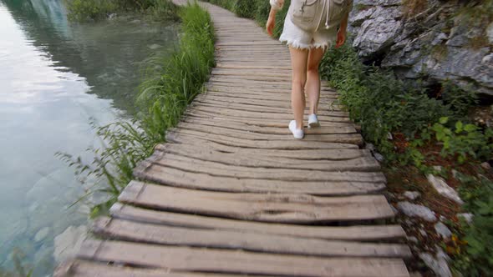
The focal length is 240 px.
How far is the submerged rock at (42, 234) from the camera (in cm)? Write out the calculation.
Opposite edges: (34, 240), (49, 227)
Actual size ≈ 22.1 cm
Size in the image = √((49 - 34)² + (240 - 227)²) = 20 px
Depth = focal length · actual size / size in the image = 240 · 22.1 / 20 = 265.2 cm
